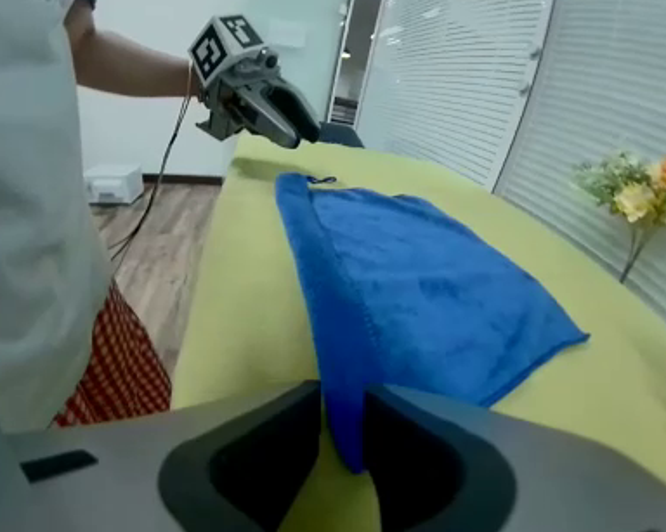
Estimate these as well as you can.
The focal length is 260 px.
Query: What's the 3D distance point (314, 54) to point (502, 59)? Answer in a sentence.
Result: It's about 1912 mm.
Query: What depth does the camera see point (451, 37) at? Tell me briefly.
Result: Depth: 676 mm.
Query: In this picture, how far from the camera is point (535, 416)? Answer in a sentence.
Result: It's roughly 116 mm from the lens.
Query: Is it the case that point (238, 371) is closer to the camera than point (358, 47)? Yes or no?
Result: yes
Query: How far are point (358, 47) and point (238, 371) from each other? Tell me briefly.
Result: Roughly 2644 mm.
Query: Verify: point (314, 54) has smaller depth from the camera than point (502, 59). Yes or no?
Result: no
